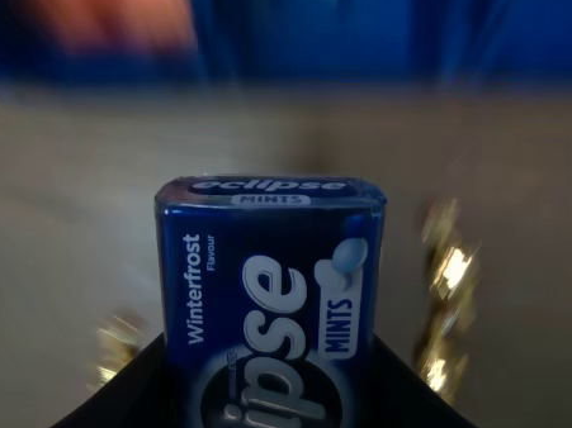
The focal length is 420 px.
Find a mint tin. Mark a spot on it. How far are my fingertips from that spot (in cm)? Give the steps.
Where the fingertips would meet: at (277, 332), depth ≈ 9.9 cm
Mint tin: at (269, 291), depth ≈ 6.6 cm
Forward = object depth - fingertip depth = 6.6 - 9.9 = -3.3 cm
Right of the fingertips ≈ -0.1 cm
Down from the fingertips ≈ -1.7 cm
Total distance = √(forward² + right² + down²) = √((-3.3)² + (-0.1)² + (-1.7)²) = 3.7 cm
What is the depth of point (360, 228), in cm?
6.4
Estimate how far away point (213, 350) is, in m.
0.069
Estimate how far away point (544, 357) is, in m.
0.204
